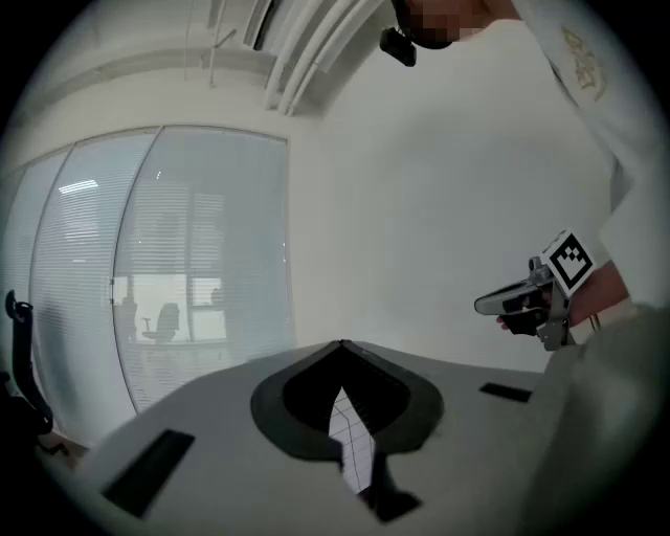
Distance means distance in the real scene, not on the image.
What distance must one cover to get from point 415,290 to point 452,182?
41.0 centimetres

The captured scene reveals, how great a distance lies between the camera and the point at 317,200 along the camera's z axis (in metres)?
1.125

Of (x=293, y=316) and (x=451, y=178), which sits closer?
(x=451, y=178)

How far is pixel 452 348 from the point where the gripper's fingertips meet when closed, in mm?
523

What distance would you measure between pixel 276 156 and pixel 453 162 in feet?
3.774

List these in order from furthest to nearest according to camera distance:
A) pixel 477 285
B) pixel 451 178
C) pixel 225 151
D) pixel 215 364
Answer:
pixel 225 151, pixel 215 364, pixel 451 178, pixel 477 285

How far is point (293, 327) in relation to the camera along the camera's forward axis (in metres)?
0.885

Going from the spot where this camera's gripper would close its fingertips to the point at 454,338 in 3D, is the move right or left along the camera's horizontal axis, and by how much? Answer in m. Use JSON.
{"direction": "right", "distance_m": 0.372}

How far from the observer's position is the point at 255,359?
0.746 m

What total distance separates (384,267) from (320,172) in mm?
993

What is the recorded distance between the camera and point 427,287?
51.4 cm

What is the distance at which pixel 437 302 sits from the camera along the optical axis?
1.576 feet

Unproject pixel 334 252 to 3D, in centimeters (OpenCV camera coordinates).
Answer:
(-1.4, -9.1, 104.9)

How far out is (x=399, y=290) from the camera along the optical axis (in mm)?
616

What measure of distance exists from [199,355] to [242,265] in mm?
542

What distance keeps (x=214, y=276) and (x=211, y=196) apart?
1.593 ft

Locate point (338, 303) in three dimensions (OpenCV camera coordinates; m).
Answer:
(0.013, 0.234, 0.991)

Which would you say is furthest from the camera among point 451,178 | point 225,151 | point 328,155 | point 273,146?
point 328,155

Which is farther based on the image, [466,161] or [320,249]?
[320,249]

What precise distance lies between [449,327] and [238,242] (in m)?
1.054

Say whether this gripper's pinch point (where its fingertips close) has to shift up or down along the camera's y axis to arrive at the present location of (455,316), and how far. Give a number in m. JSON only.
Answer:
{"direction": "down", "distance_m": 0.107}

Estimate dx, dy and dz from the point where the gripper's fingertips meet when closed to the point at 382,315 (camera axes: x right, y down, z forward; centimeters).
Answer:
(20.1, 17.0, 57.3)

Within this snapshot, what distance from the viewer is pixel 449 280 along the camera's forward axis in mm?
448

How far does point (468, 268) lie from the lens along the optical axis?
39.9 cm

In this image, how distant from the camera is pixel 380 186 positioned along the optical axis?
705 millimetres

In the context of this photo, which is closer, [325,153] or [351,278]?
[351,278]

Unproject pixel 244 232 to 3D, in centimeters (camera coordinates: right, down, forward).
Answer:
(-53.6, -19.6, 83.5)
